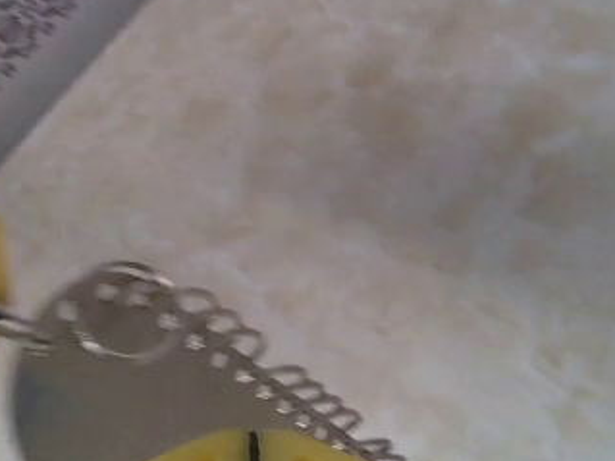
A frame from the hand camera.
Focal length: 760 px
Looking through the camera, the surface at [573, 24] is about 44.9 centimeters away.
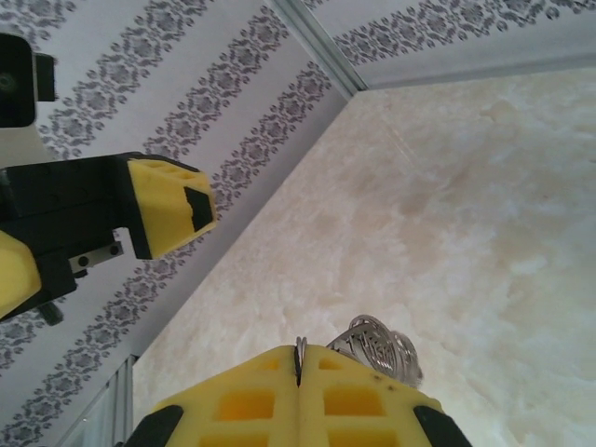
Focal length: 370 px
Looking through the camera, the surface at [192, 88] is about 66.9 centimeters away.
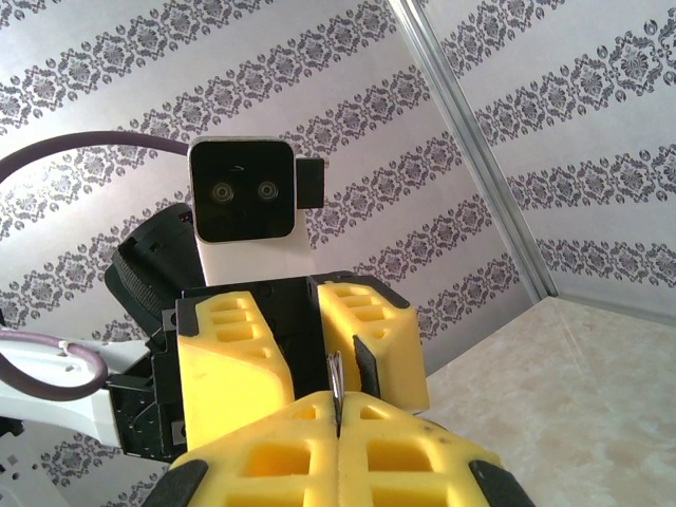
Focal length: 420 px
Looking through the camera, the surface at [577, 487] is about 42.0 centimeters away.
